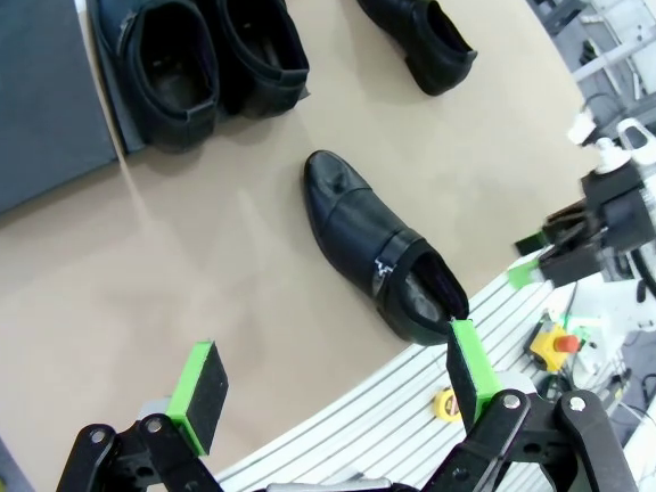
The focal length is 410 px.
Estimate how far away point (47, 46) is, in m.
0.323
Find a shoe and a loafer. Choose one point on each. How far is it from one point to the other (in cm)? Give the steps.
Shoe: pixel (363, 240), depth ~ 45.2 cm
Loafer: pixel (156, 37), depth ~ 32.9 cm
Offset in the image plane ~ 27.3 cm
Depth offset = 45.2 - 32.9 = 12.3 cm
Straight-line distance = sqrt(offset in the image plane**2 + depth offset**2) = sqrt(27.3**2 + 12.3**2) = 29.9 cm
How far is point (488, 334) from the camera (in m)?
0.735
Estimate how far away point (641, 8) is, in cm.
229.0
